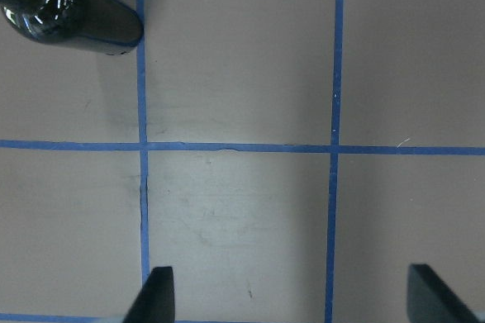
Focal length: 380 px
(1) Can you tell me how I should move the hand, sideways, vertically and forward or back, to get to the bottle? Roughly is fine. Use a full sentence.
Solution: Expressed in the hand's own frame, the displacement to the bottle is 7 inches left, 6 inches up and 6 inches forward.
